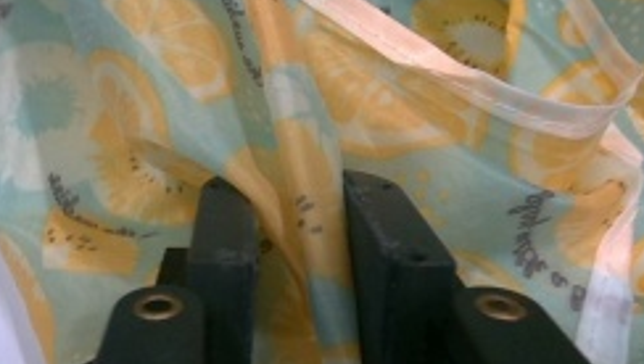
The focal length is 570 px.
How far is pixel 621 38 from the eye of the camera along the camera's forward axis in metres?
0.17

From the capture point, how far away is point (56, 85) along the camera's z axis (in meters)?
0.15

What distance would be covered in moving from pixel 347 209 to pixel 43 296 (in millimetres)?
78

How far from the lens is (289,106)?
0.09 meters

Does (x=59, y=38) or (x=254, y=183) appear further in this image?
(x=59, y=38)

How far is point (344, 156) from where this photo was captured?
11.0cm

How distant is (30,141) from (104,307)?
0.183 feet

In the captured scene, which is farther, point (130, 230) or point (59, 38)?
point (59, 38)

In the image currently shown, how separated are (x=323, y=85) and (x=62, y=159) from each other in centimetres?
7.3

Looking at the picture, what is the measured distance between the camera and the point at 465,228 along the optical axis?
0.12 meters

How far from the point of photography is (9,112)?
148 millimetres

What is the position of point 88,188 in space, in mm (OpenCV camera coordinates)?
(-57, 2, 133)

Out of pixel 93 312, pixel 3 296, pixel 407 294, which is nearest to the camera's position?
pixel 407 294

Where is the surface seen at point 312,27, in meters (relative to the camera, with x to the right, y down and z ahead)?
(-0.002, -0.030, 0.112)

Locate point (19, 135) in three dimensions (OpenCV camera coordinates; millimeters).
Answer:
(-82, -13, 146)

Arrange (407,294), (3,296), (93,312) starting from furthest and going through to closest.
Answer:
1. (3,296)
2. (93,312)
3. (407,294)

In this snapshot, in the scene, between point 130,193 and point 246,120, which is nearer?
point 246,120

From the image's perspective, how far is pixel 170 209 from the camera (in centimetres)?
12.3

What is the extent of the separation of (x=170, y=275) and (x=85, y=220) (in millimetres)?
58

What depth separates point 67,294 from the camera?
0.12 meters

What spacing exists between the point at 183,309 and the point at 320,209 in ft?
0.10

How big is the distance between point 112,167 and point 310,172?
6.5 cm

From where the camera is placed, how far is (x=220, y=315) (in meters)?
0.07
